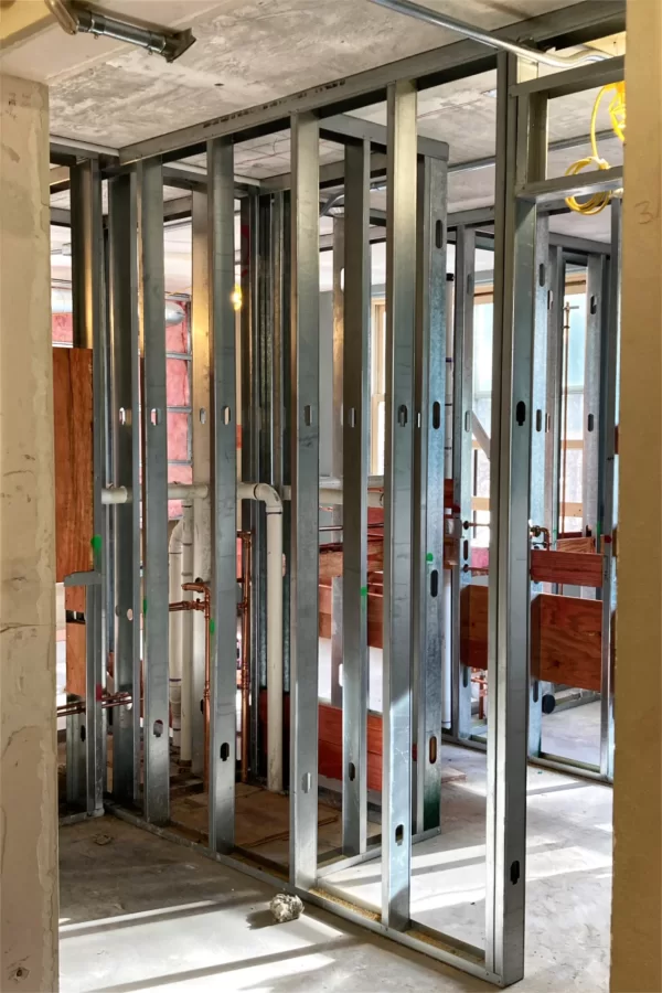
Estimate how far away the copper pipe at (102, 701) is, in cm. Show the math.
Edge pixels: (56, 710), (132, 697)
True size ≈ 30.2 cm
Size in the image = √((132 − 56)² + (710 − 697)²) = 77 px
Focal length ≈ 1010 px
Distance from the camera = focal length × true size ÷ size in the image = 1010 × 30.2 ÷ 77 = 396.1 cm
